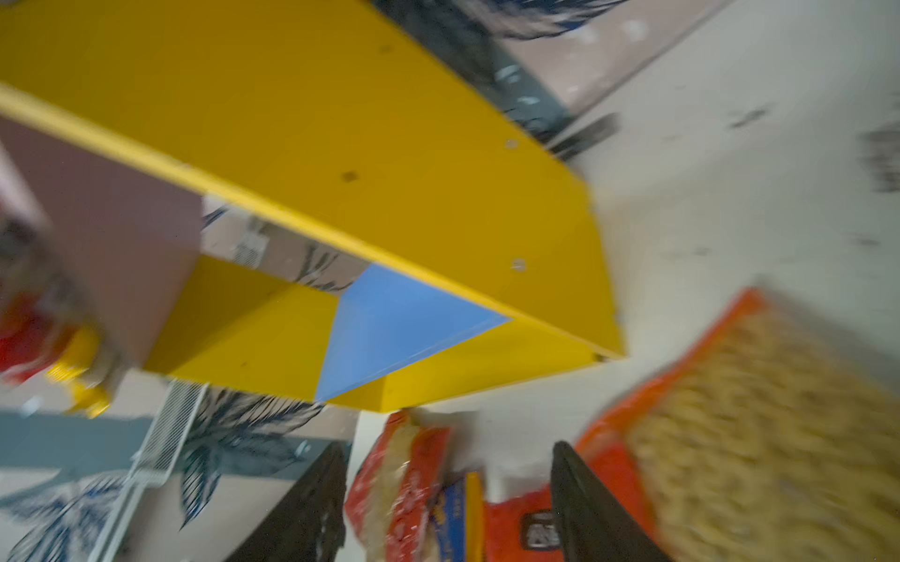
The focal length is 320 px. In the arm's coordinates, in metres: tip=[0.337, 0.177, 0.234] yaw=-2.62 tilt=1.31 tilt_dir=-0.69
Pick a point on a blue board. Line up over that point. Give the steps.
Blue board: pixel (401, 321)
Going straight down, the gripper lands at: (706, 499)
Gap right in the picture ≈ -0.207 m
Gap up in the picture ≈ 0.172 m
Picture right, in the arm's axes = (cos(yaw), sin(yaw)) = (cos(-2.62), sin(-2.62)) = (-0.867, -0.498)
Picture up, in the arm's axes = (-sin(yaw), cos(yaw)) = (0.498, -0.867)
Move = gap right * picture right + gap up * picture up = -0.207 * (-0.867, -0.498) + 0.172 * (0.498, -0.867) = (0.265, -0.046) m
New position = tip + move = (0.337, 0.177) + (0.265, -0.046) = (0.602, 0.131) m
Distance to move = sqrt(0.265^2 + (-0.046)^2) = 0.269 m
Lined up before the move (within 0.02 m)? 0.269 >= 0.02, so no
